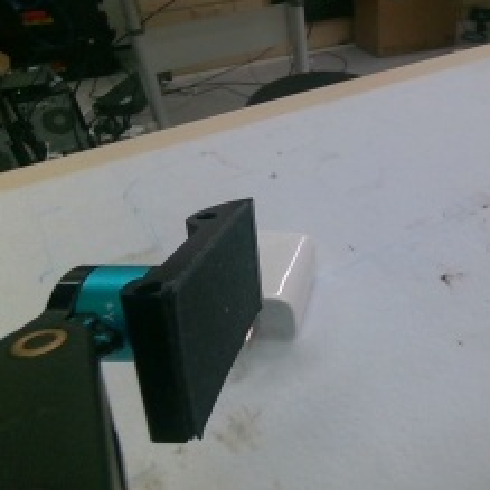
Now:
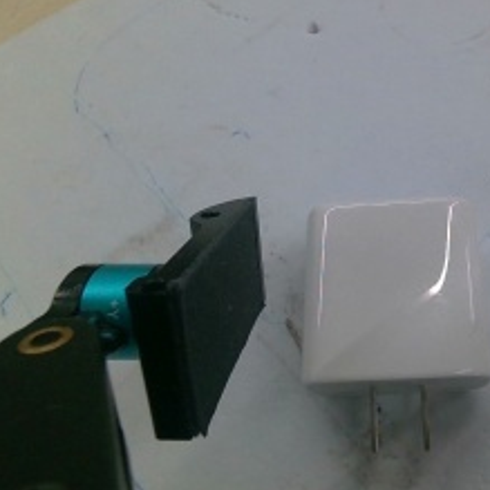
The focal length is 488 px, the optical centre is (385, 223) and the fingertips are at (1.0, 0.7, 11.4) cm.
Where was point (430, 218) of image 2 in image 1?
[290, 243]
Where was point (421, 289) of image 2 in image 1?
[276, 280]
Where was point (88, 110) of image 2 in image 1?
[130, 198]
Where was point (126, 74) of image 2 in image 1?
[159, 185]
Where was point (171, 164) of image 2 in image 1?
[166, 225]
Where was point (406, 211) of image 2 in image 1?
[278, 240]
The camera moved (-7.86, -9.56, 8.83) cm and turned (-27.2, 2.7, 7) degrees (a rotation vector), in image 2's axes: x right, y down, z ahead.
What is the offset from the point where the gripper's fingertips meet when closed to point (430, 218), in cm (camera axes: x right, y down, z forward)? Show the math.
Same point in image 1: (290, 243)
Lens distortion: small
With the camera's turn undone = (290, 243) rotated by (27.2, -2.7, -7) degrees = (243, 11)
Parallax in y = 11 - 218 = -207 px
Pixels from centre = 11 - 223 = -212 px
Depth = (focal length * move down - pixels from centre * move ahead) / parallax = (488 * (-9.56) - (-212) * 8.83) / (-207) = (-4665.28 - (-1871.96)) / (-207) = -2793.32 / (-207) = 13.5 cm
Right of the camera = (x - centre x) * depth / focal length = (430 - 385) * 13.5 / 488 = 1.2 cm
Down from the camera = (y - centre y) * depth / focal length = (218 - 223) * 13.5 / 488 = -0.1 cm
Offset = (right, down, depth) - fingertips = (1.2, -0.1, 13.5) - (1.0, 0.7, 11.4) = (0.2, -0.8, 2.1) cm
Would the fingertips close on that exact spot? no
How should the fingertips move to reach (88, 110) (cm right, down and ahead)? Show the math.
Same point in image 1: (130, 198)
Lens distortion: small
With the camera's turn undone = (130, 198) rotated by (27.2, -2.7, -7) degrees = (45, -23)
Parallax in y = -23 - 110 = -133 px
Pixels from centre = -23 - 223 = -246 px
Depth = (focal length * move down - pixels from centre * move ahead) / parallax = (488 * (-9.56) - (-246) * 8.83) / (-133) = (-4665.28 - (-2172.18)) / (-133) = -2493.1 / (-133) = 18.7 cm
Right of the camera: about -11.5 cm
Down from the camera: about -4.4 cm
Offset = (right, down, depth) - fingertips = (-11.5, -4.4, 18.7) - (1.0, 0.7, 11.4) = (-12.5, -5.1, 7.3) cm
Would the fingertips close on that exact spot? no
